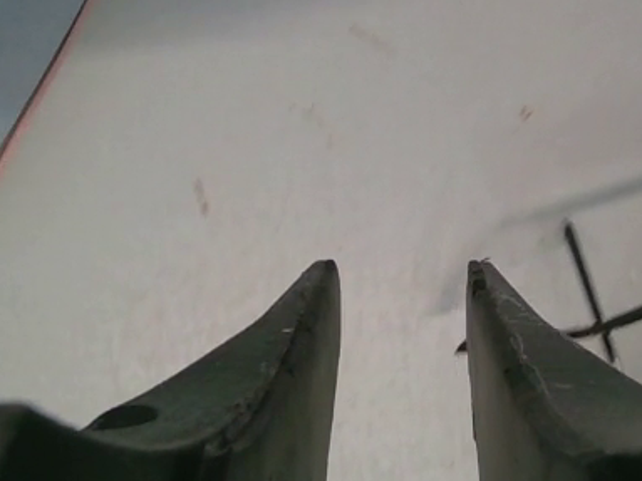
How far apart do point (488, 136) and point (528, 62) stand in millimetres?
27

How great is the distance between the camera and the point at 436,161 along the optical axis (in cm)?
22.6

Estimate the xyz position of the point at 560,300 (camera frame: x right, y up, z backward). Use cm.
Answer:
(8.8, -2.2, -25.8)

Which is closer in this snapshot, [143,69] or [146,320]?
[143,69]

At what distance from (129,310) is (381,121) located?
9.3 centimetres

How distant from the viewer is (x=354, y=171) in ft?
0.724

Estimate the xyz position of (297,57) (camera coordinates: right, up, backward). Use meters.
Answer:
(-0.006, 0.052, -0.204)

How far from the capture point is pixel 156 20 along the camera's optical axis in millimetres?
192

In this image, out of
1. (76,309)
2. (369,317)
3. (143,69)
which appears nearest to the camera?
(143,69)

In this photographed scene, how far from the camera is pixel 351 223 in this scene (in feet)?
0.745

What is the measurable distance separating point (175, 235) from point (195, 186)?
0.016 metres

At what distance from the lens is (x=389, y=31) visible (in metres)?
0.207

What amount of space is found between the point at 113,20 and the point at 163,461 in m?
0.167

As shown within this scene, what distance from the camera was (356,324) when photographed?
0.792 feet

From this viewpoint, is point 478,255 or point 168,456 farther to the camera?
point 478,255

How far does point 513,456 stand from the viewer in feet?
0.255

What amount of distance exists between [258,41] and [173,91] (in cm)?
2.7

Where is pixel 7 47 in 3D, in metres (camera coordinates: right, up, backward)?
(-0.075, 0.047, -0.180)

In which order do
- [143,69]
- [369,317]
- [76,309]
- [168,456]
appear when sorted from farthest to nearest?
[369,317]
[76,309]
[143,69]
[168,456]

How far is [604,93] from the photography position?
0.755 feet

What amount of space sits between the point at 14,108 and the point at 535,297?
176mm

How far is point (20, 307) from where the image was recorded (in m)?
0.214

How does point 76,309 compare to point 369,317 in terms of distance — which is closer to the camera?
point 76,309
